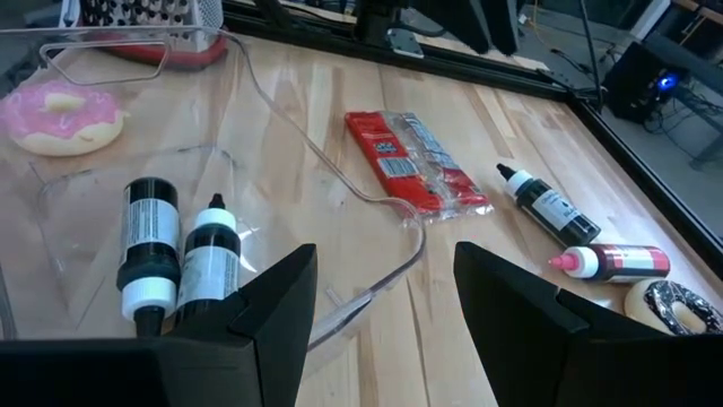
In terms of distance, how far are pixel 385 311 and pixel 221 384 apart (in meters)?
0.232

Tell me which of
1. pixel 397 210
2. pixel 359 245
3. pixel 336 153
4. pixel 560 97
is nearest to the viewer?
pixel 359 245

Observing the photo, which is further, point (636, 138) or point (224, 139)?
point (636, 138)

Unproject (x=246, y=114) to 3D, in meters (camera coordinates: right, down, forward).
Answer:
(-0.124, -0.094, 0.401)

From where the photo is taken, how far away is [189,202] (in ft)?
0.975

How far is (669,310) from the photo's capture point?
0.297 m

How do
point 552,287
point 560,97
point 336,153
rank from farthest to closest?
point 560,97
point 336,153
point 552,287

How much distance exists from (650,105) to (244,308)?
382.0 cm

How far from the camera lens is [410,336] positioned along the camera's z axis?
261 millimetres

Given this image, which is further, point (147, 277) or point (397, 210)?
point (397, 210)

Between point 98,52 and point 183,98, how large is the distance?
0.125 m

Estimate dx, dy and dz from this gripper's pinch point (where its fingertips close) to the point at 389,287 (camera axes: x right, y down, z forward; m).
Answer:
(0.012, 0.049, 0.176)

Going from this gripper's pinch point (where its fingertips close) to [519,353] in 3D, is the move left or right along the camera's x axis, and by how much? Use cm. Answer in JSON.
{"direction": "right", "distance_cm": 2.1}

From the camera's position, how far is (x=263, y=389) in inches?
2.50

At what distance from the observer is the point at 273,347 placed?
0.068m

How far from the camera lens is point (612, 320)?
62mm

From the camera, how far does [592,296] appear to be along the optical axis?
0.329 meters

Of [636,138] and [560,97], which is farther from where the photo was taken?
[636,138]

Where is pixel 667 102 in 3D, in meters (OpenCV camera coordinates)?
(2.502, -0.803, 2.958)

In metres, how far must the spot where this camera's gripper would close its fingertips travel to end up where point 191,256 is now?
0.160

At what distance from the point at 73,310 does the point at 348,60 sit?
46.7cm

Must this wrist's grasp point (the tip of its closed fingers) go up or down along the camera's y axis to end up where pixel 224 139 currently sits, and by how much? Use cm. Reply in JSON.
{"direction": "up", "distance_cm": 7.9}

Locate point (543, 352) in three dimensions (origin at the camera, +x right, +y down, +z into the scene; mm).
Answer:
(33, 27, 65)

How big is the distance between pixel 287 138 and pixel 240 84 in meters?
0.113

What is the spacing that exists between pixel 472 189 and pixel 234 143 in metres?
0.245

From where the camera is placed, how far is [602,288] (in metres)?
0.339

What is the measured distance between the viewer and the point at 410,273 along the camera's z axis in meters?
0.301
